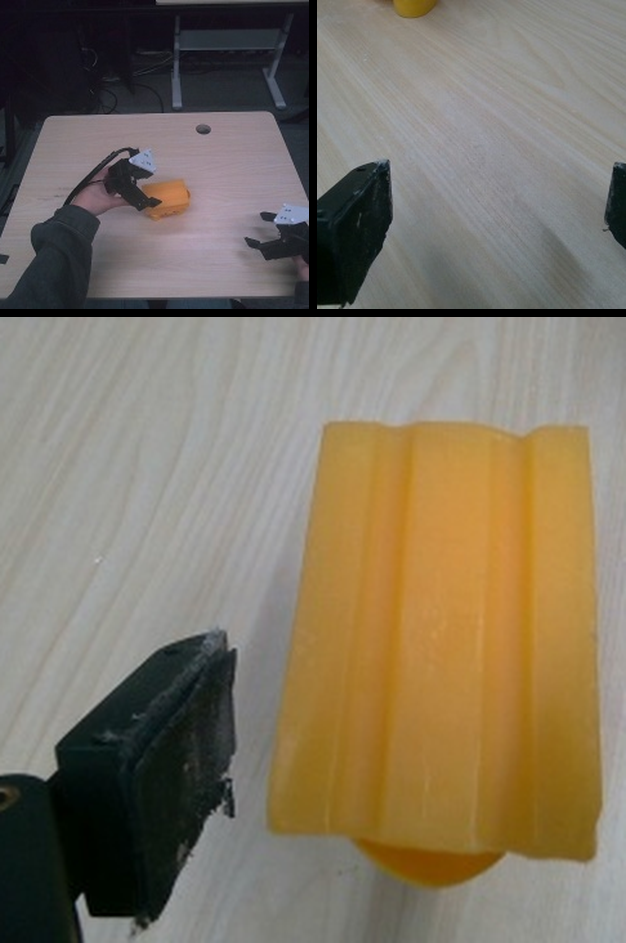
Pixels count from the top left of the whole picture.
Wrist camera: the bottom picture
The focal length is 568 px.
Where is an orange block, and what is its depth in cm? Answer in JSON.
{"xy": [439, 636], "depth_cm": 12.9}
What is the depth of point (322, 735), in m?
0.124
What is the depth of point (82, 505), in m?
0.256
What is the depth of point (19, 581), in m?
0.245
